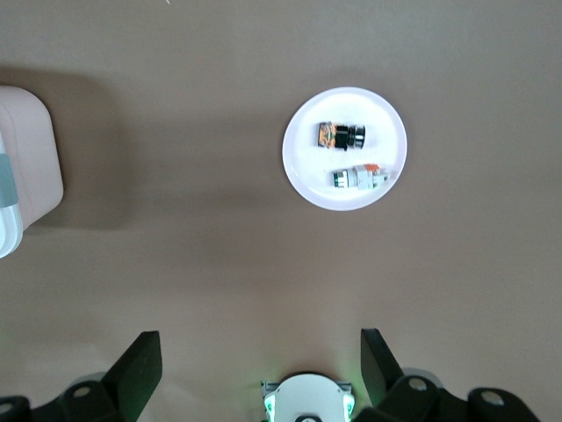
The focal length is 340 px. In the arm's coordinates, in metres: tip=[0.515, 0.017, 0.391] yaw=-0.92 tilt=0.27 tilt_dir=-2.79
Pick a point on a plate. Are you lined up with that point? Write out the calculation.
Plate: at (311, 164)
Where the gripper would land: (292, 160)
Gap right in the image ≈ 0.028 m
Gap up in the image ≈ -0.008 m
Image right, in the arm's axes = (cos(yaw), sin(yaw)) = (cos(-0.92), sin(-0.92)) = (0.606, -0.796)
Image up, in the arm's axes = (-sin(yaw), cos(yaw)) = (0.796, 0.606)
Move = gap right * image right + gap up * image up = 0.028 * (0.606, -0.796) + (-0.008) * (0.796, 0.606) = (0.011, -0.027) m
New position = tip + move = (0.515, 0.017) + (0.011, -0.027) = (0.526, -0.010) m
Length of the move = sqrt(0.011^2 + (-0.027)^2) = 0.029 m
Lined up (within 0.02 m)? 0.029 >= 0.02, so no
